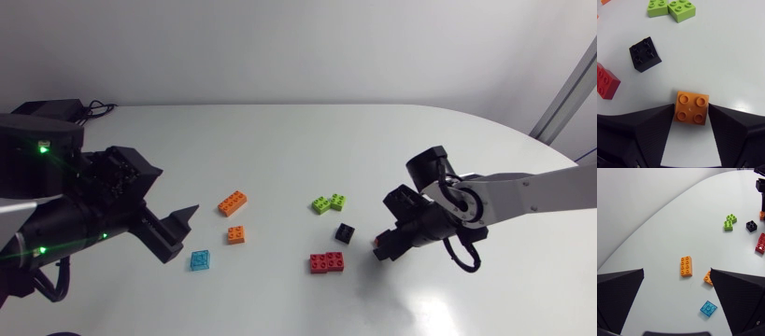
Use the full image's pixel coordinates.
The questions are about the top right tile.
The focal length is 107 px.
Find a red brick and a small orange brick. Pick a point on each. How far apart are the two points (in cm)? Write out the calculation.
Red brick: pixel (602, 79), depth: about 10.2 cm
Small orange brick: pixel (693, 107), depth: about 10.1 cm
Difference in the image plane: about 12.0 cm
Depth difference = 10.2 - 10.1 = 0.1 cm
Total distance = sqrt(difference in the image plane^2 + depth difference^2) = sqrt(12.0^2 + 0.1^2) = 12.0 cm
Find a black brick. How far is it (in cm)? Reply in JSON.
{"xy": [645, 54], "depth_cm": 11.0}
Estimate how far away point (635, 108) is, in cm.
11.7
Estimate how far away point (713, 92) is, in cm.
12.4
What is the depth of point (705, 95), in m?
0.103
